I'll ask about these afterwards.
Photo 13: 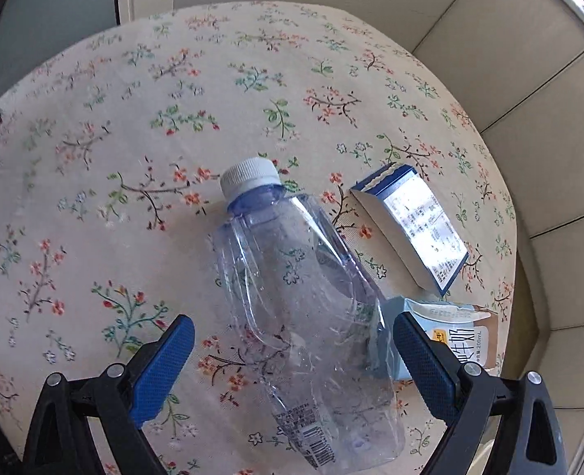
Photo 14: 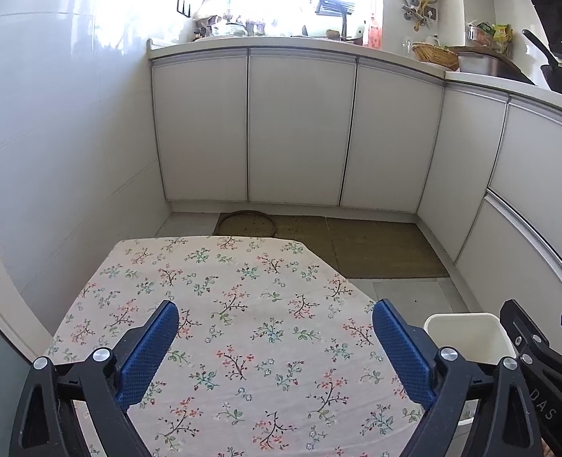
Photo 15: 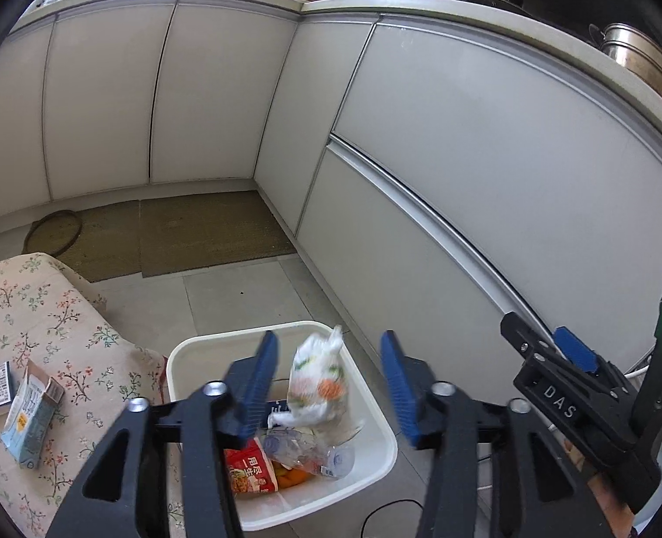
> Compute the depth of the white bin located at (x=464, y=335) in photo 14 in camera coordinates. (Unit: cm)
38.8
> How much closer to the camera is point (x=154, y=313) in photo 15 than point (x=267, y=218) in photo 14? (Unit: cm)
60.1
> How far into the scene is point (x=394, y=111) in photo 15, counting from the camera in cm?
42.5
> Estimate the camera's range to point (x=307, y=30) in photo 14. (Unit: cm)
98.2
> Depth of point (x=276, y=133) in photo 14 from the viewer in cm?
91.8
